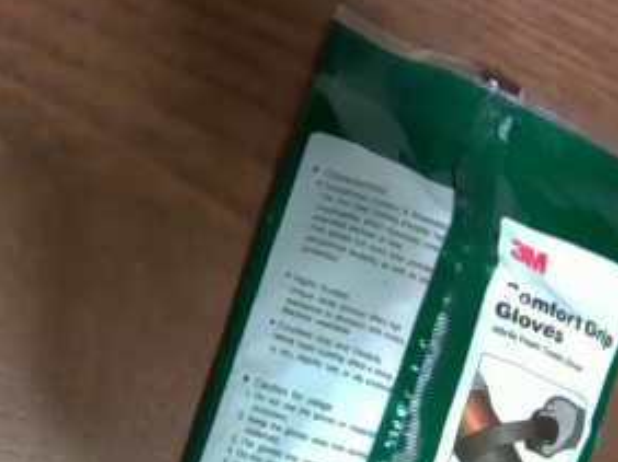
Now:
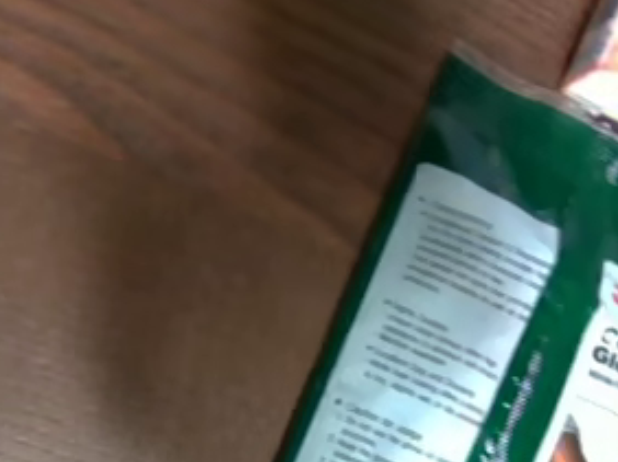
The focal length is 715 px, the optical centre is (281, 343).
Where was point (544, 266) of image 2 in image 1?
[441, 227]
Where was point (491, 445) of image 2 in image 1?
[403, 409]
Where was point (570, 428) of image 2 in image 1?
[479, 385]
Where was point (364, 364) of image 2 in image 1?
[269, 339]
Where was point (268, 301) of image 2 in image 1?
[167, 283]
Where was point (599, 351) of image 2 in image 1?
[501, 307]
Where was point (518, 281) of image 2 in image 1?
[416, 244]
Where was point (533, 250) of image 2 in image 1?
[429, 212]
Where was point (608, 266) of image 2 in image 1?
[504, 222]
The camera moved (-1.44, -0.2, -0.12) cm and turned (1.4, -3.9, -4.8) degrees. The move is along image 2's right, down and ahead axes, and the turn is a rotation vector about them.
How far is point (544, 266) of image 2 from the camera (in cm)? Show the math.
In image 1: (441, 227)
Lens distortion: small
With the camera's turn undone = (441, 227) rotated by (-1.4, 3.9, 4.8) degrees = (501, 259)
Shift in x = 501 - 544 = -43 px
Pixels from centre = 501 - 281 = 220 px
Depth = (focal length * move right - pixels from centre * move ahead) / shift = (715 * (-1.44) - 220 * (-0.12)) / (-43) = (-1029.6 - (-26.4)) / (-43) = -1003.2 / (-43) = 23.3 cm
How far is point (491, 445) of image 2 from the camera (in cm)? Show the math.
In image 1: (403, 409)
Lens distortion: small
With the camera's turn undone = (403, 409) rotated by (-1.4, 3.9, 4.8) degrees = (447, 440)
Shift in x = 447 - 491 = -44 px
Pixels from centre = 447 - 281 = 166 px
Depth = (focal length * move right - pixels from centre * move ahead) / shift = (715 * (-1.44) - 166 * (-0.12)) / (-44) = (-1029.6 - (-19.92)) / (-44) = -1009.68 / (-44) = 22.9 cm
